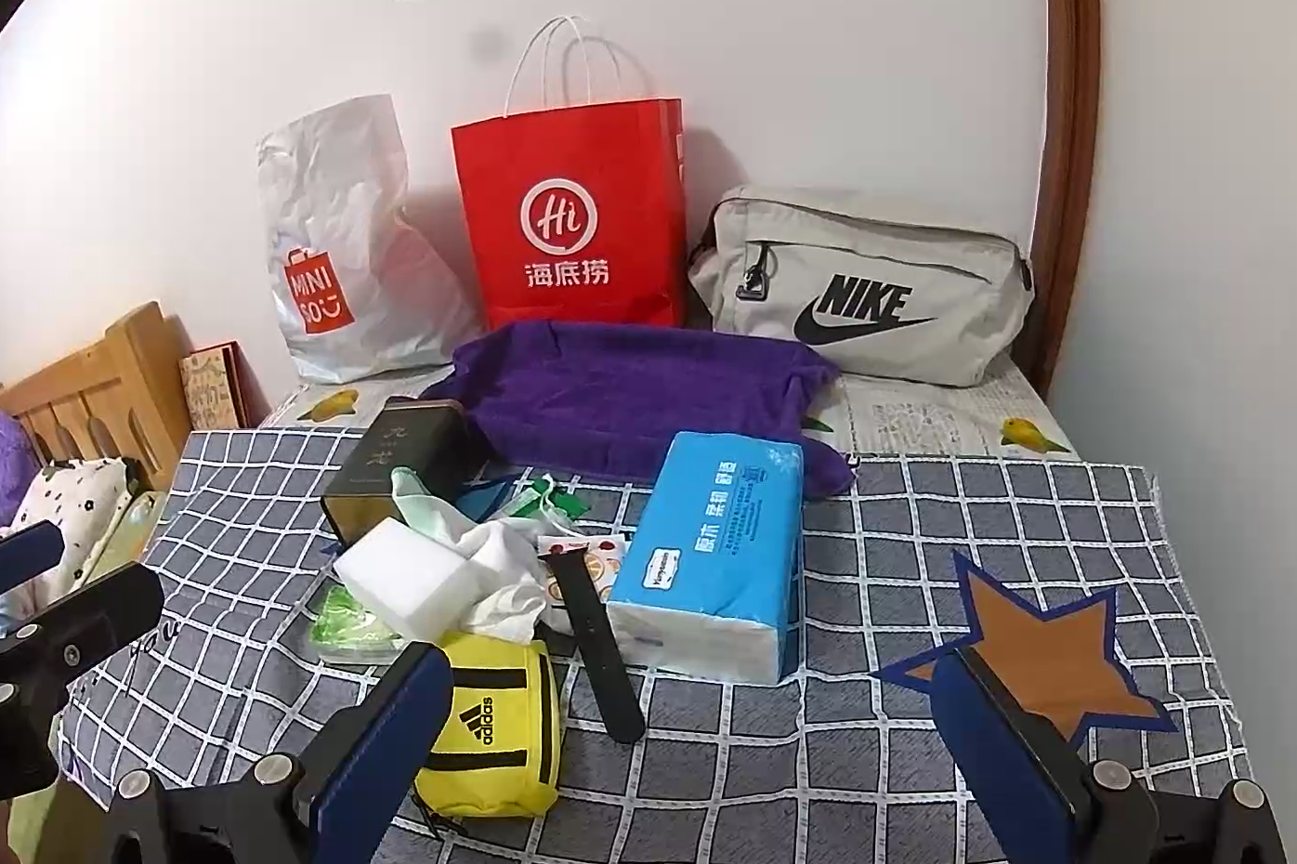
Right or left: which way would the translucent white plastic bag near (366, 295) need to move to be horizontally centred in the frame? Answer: right
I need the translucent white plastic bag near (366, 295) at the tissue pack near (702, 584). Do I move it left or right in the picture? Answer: right
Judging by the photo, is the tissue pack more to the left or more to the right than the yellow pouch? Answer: right
